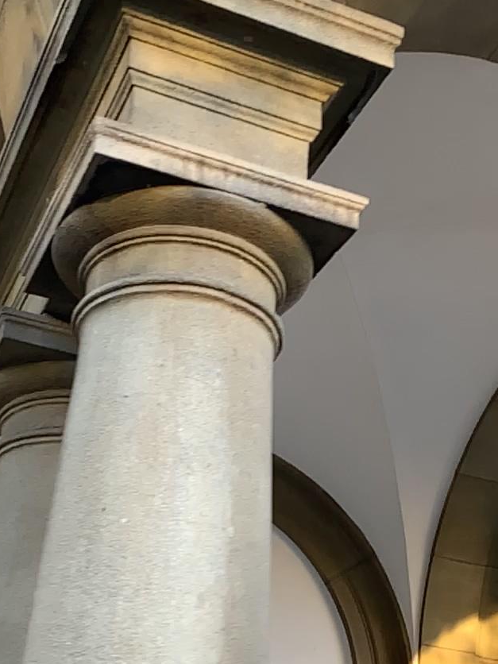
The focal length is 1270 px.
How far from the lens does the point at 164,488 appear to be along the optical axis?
1974 mm

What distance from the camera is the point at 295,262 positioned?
2324 millimetres

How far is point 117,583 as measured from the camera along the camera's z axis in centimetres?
189

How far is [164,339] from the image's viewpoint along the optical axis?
2102 mm

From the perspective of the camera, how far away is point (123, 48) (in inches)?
92.7

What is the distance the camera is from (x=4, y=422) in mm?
2847

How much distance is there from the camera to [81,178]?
2.25 meters

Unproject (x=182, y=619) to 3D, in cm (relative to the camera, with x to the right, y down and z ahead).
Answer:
(-10, 43, 188)

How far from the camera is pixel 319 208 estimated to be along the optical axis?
7.40 feet

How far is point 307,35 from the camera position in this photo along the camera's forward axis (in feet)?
7.90
